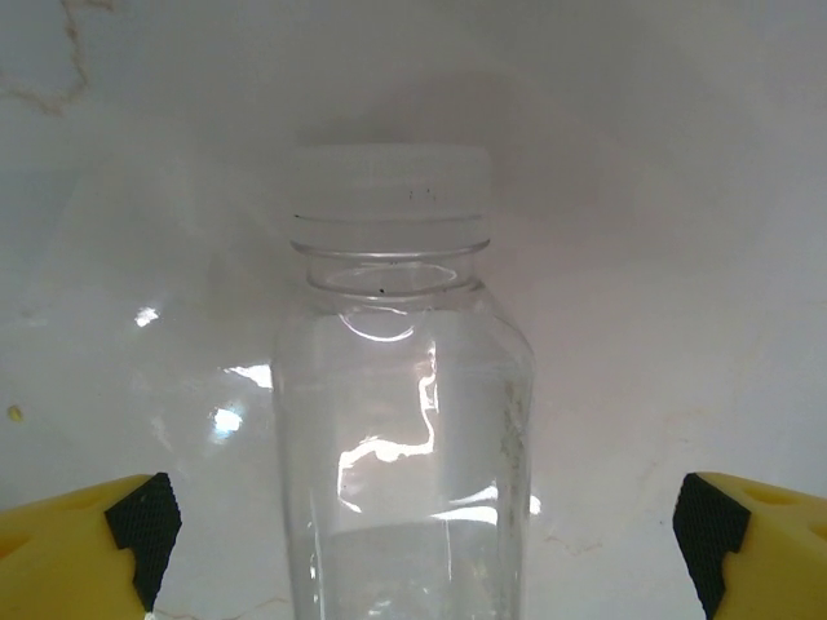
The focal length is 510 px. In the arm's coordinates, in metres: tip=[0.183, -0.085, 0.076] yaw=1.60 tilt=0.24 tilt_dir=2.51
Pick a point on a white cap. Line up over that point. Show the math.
White cap: at (366, 199)
Going straight down, the gripper lands at: (391, 375)
Gap right in the image ≈ -0.006 m
Gap up in the image ≈ 0.051 m
Image right, in the arm's axes = (cos(yaw), sin(yaw)) = (cos(1.60), sin(1.60)) = (-0.029, 1.000)
Image up, in the arm's axes = (-sin(yaw), cos(yaw)) = (-1.000, -0.029)
Move = gap right * image right + gap up * image up = -0.006 * (-0.029, 1.000) + 0.051 * (-1.000, -0.029) = (-0.051, -0.007) m
New position = tip + move = (0.183, -0.085) + (-0.051, -0.007) = (0.132, -0.092) m
Length of the move = sqrt((-0.051)^2 + (-0.007)^2) = 0.051 m
Lined up before moving (within 0.02 m)? 0.051 >= 0.02, so no
